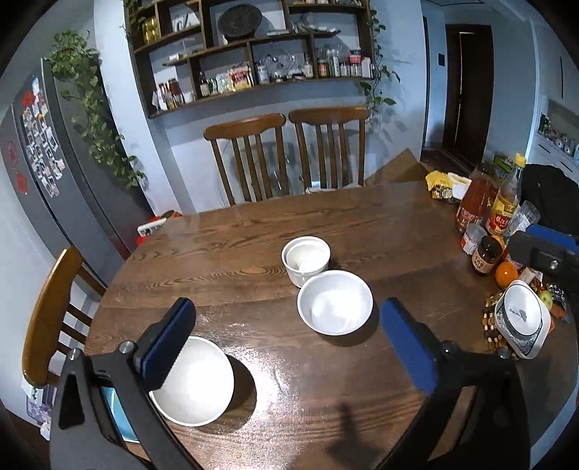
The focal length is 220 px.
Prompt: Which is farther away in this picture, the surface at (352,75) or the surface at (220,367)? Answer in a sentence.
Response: Looking at the surface at (352,75) and the surface at (220,367), the one further back is the surface at (352,75).

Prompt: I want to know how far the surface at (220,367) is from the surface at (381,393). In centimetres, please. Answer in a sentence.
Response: A string stretched from the surface at (220,367) to the surface at (381,393) would measure 23.6 cm.

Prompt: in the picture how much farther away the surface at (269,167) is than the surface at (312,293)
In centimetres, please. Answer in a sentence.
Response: Compared with the surface at (312,293), the surface at (269,167) is farther from the lens by 96.1 cm.

